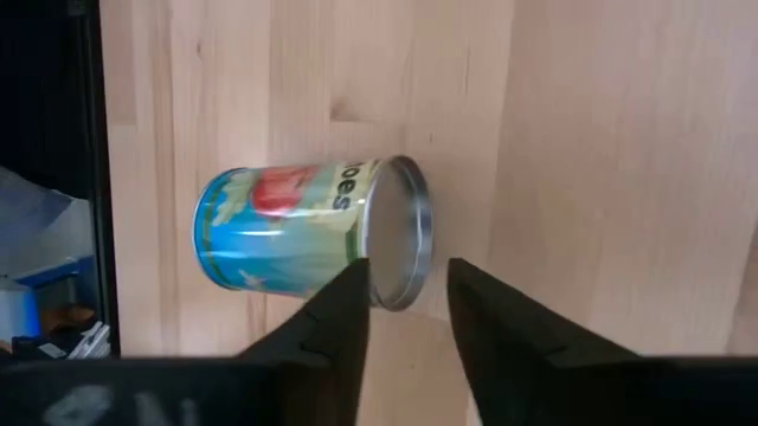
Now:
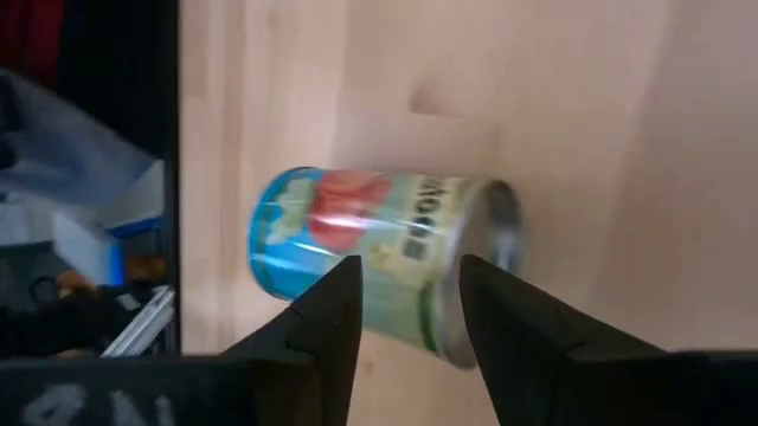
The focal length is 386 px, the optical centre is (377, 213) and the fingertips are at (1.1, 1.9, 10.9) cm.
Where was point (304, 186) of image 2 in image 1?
[246, 175]
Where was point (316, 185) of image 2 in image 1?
[256, 174]
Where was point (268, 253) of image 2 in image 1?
[215, 249]
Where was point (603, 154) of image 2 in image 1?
[483, 142]
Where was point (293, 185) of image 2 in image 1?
[235, 176]
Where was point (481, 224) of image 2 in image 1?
[395, 191]
